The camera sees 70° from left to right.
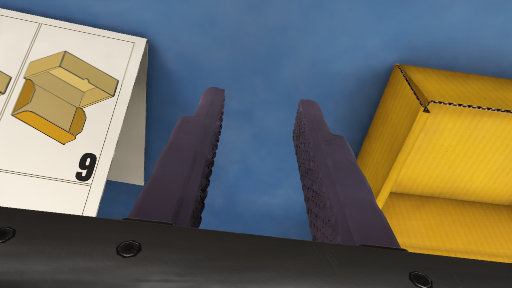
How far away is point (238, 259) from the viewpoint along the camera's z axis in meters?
0.072

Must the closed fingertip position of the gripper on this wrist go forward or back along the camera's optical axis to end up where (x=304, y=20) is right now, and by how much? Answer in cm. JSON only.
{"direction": "forward", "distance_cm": 11.1}

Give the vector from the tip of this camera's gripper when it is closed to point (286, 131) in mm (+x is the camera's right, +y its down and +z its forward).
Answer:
(31, 4, 187)

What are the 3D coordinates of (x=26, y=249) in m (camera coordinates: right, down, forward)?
(-0.042, 0.019, 0.067)

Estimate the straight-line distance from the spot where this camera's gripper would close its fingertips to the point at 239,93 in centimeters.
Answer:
16.3

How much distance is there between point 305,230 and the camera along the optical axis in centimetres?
49.8

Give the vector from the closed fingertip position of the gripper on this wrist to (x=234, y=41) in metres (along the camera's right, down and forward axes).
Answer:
(-0.022, -0.076, 0.125)

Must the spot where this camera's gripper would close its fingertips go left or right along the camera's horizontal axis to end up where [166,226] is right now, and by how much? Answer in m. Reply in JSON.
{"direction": "left", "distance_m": 0.021}

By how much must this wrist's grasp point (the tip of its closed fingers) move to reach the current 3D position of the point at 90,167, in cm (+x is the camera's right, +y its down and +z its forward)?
(-12.9, 3.5, 7.2)

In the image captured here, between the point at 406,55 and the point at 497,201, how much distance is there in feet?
0.810

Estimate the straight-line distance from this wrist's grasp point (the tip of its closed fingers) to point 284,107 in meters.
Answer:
0.171

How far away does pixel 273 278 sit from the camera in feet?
0.227

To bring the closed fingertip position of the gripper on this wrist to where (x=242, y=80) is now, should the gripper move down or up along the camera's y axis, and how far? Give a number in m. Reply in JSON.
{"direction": "up", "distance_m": 0.045}

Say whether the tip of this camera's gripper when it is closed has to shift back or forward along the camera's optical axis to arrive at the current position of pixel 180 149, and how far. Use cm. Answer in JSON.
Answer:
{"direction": "back", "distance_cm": 7.7}

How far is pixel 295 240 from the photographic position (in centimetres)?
8.0

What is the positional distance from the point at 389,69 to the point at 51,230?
1.090 ft

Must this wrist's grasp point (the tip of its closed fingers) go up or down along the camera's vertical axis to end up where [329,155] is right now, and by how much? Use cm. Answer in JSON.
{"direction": "down", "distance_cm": 2.2}

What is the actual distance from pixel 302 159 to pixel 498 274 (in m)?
0.098

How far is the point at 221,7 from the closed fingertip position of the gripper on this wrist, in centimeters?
14.9

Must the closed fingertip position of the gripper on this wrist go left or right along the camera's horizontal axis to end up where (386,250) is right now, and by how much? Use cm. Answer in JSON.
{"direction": "right", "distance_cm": 2.7}
